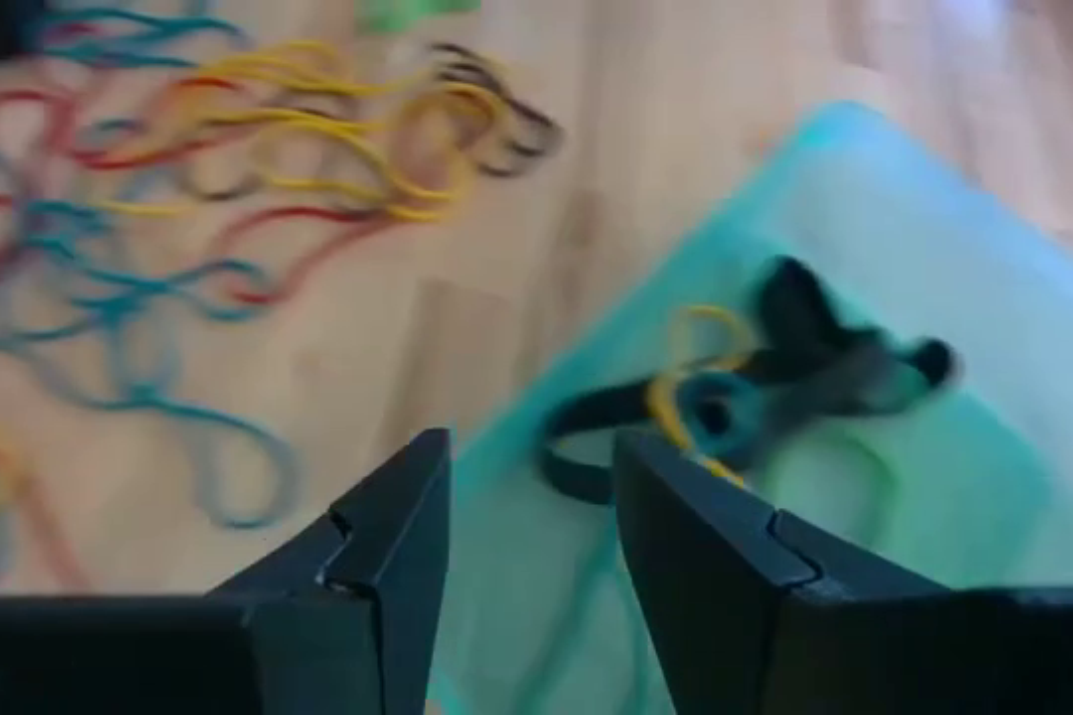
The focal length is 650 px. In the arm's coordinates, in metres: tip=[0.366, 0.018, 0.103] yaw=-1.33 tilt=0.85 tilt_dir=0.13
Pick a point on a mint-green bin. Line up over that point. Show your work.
Mint-green bin: pixel (936, 269)
Spot straight below the gripper: (474, 573)
Gap right in the picture ≈ 0.220 m
Gap up in the picture ≈ 0.143 m
Picture right, in the arm's axes = (cos(yaw), sin(yaw)) = (cos(-1.33), sin(-1.33)) = (0.238, -0.971)
Picture up, in the arm's axes = (-sin(yaw), cos(yaw)) = (0.971, 0.238)
Move = gap right × picture right + gap up × picture up = 0.220 × (0.238, -0.971) + 0.143 × (0.971, 0.238) = (0.191, -0.180) m
New position = tip + move = (0.366, 0.018) + (0.191, -0.180) = (0.557, -0.162) m
Distance to move = √(0.191² + (-0.180)²) = 0.262 m
Lined up already (within 0.02 m)? 0.262 ≥ 0.02, so no
